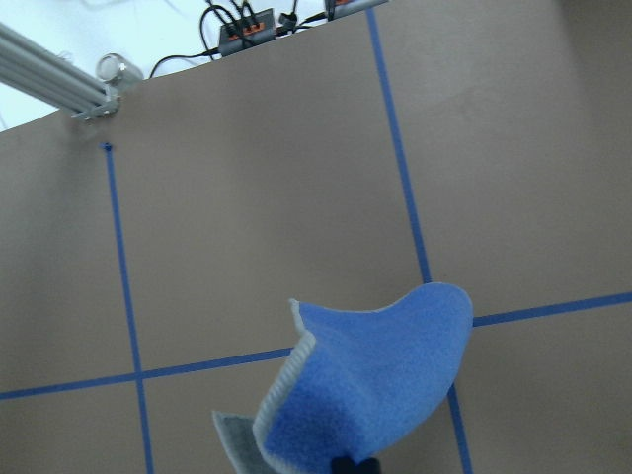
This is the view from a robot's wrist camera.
**what's the real distance the surface at (242,173) to the surface at (89,433)
[cm]**
41.1

**what's the real distance the surface at (158,199) to the surface at (563,198)
[cm]**
50.4

**what's the real distance the surface at (399,216) to the surface at (569,118)
[cm]**
21.3

**Of the surface at (563,198) and the surface at (242,173), which has the smaller depth?**
surface at (563,198)

